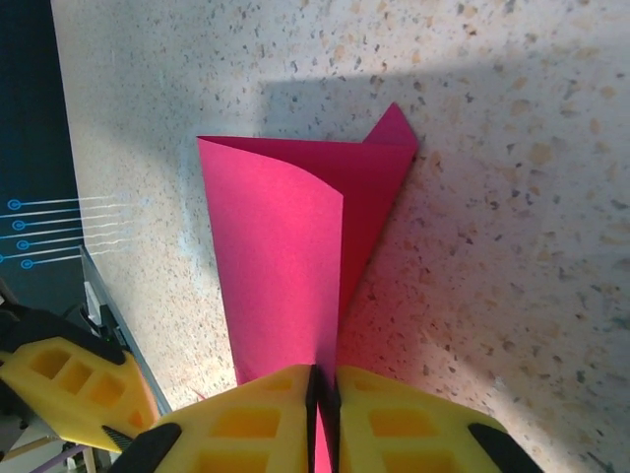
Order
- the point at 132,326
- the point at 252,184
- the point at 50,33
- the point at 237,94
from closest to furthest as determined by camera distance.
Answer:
the point at 252,184, the point at 237,94, the point at 132,326, the point at 50,33

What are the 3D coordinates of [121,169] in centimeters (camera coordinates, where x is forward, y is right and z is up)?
(35.7, -18.2, 6.6)

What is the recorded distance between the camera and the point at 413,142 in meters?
0.098

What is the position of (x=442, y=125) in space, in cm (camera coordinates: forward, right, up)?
(9.1, 3.0, 2.7)

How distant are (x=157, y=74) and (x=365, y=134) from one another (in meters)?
0.189

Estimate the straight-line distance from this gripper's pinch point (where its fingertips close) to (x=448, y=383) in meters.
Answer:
0.035

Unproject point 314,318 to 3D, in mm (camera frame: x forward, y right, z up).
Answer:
(98, 0, -20)

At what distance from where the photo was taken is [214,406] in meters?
0.068

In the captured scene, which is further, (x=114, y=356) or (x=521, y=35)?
(x=114, y=356)

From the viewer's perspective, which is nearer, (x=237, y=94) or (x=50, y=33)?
(x=237, y=94)

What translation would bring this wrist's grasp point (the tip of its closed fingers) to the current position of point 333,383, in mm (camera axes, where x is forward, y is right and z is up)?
(-12, 2, 4)

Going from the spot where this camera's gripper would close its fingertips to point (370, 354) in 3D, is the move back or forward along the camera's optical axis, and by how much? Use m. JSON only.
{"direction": "forward", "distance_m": 0.032}

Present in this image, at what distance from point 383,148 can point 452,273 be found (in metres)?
0.036

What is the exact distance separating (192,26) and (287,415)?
0.634 feet

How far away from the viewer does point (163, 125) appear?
0.808ft

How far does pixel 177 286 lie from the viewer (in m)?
0.277

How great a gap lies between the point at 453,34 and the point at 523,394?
8.2 cm

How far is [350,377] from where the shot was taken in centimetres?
8.0

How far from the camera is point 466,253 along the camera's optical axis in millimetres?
92

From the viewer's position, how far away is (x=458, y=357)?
0.098 m

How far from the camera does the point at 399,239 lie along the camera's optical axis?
0.353 feet

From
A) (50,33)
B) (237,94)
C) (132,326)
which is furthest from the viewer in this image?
(50,33)

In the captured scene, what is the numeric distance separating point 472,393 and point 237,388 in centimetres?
6.0

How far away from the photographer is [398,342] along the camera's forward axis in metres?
0.114

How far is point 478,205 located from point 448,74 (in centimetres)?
3.1

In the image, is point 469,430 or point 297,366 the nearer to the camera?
point 469,430

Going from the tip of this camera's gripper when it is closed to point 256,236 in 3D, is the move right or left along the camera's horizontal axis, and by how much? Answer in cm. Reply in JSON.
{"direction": "left", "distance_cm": 1.9}
